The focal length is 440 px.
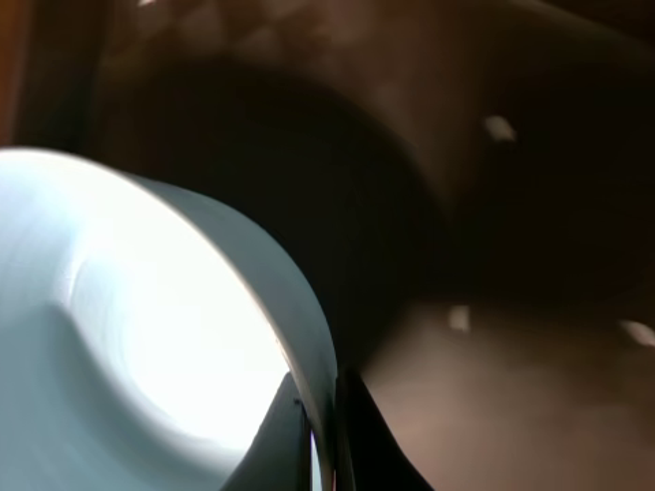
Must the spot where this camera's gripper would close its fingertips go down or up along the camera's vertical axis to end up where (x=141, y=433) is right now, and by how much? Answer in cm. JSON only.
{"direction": "down", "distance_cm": 2.4}

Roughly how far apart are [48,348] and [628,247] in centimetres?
15.5

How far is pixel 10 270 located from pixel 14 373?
0.030 meters

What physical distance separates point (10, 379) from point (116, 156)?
7.1 cm

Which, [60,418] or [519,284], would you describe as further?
[60,418]

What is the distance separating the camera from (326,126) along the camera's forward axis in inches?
4.18

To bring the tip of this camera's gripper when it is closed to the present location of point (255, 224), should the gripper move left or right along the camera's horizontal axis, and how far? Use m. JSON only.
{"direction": "left", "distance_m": 0.019}

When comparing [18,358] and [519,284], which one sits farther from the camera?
[18,358]

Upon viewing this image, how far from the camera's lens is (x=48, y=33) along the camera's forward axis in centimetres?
12.7

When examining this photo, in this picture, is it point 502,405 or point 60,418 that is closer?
point 502,405

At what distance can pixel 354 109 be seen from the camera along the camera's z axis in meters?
0.103

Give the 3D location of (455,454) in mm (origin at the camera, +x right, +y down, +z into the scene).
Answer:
(33, 55, 115)

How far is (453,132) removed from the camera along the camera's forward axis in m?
0.097

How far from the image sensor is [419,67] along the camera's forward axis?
9.6 cm

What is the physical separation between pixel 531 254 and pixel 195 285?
0.087 meters

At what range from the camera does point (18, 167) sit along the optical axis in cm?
11.3

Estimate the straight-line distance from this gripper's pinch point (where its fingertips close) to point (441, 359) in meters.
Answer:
0.033

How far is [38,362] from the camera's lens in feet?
0.428

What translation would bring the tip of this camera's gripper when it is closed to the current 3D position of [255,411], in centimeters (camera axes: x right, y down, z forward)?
(-2.0, 1.3, 3.0)

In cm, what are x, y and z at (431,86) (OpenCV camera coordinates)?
(2.3, -3.5, 9.6)

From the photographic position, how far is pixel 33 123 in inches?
5.37

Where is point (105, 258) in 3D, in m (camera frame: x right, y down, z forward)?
(-0.065, 0.004, 0.130)

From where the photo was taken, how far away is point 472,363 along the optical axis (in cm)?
10.8

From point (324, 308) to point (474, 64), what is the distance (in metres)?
0.068

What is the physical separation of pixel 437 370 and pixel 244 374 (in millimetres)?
53
